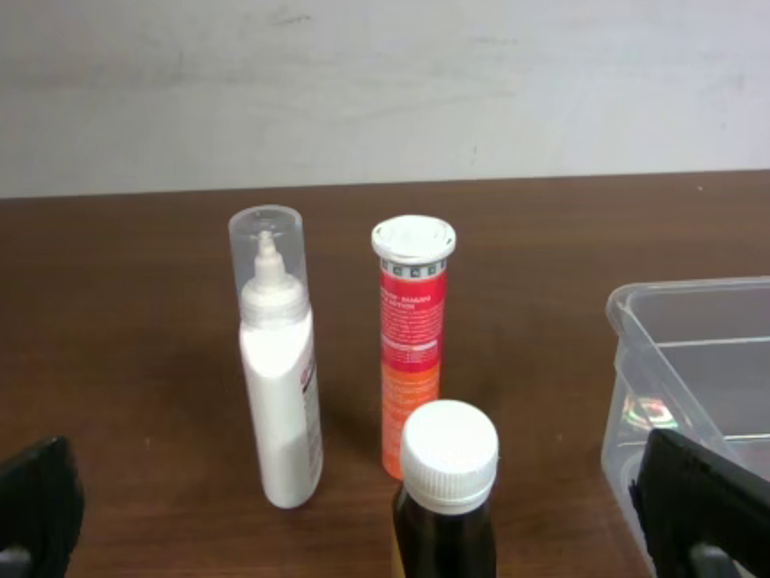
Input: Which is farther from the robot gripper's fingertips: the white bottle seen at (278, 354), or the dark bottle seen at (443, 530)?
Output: white bottle
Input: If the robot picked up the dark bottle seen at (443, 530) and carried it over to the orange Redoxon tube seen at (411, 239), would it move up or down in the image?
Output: up
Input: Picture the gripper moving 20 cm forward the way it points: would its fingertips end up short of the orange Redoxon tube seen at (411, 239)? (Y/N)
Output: N.
